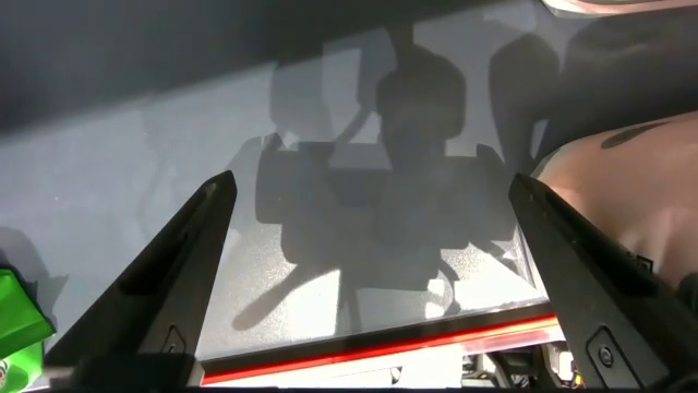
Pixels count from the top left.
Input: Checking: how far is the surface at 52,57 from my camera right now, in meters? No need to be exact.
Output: 0.17 meters
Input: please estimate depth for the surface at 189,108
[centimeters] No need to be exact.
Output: 17 centimeters
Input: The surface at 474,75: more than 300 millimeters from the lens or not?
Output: no
